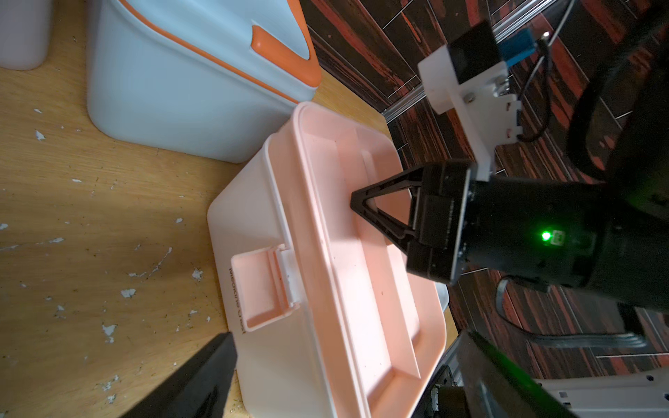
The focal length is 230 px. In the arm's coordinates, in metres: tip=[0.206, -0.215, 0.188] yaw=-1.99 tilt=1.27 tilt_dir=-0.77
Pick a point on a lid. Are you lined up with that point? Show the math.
Lid: at (252, 32)
Spot straight below the gripper: (176, 372)
Offset right in the picture: about -0.077 m (measured in the arm's xy plane; from this camera angle, the point appears right of the landing spot)
Offset up in the picture: about 0.183 m
Picture right, in the arm's axes = (cos(yaw), sin(yaw)) = (cos(-1.99), sin(-1.99)) = (-0.407, -0.913)
Picture up, in the arm's axes = (-sin(yaw), cos(yaw)) = (0.913, -0.407)
Move = offset right * picture right + offset up * picture up = -0.077 * (-0.407, -0.913) + 0.183 * (0.913, -0.407) = (0.198, -0.004) m
New position = tip + move = (0.206, -0.215) + (0.198, -0.004) = (0.404, -0.219) m
Length of the move = sqrt(0.198^2 + (-0.004)^2) = 0.198 m
Lined up (within 0.02 m)? 0.198 >= 0.02, so no
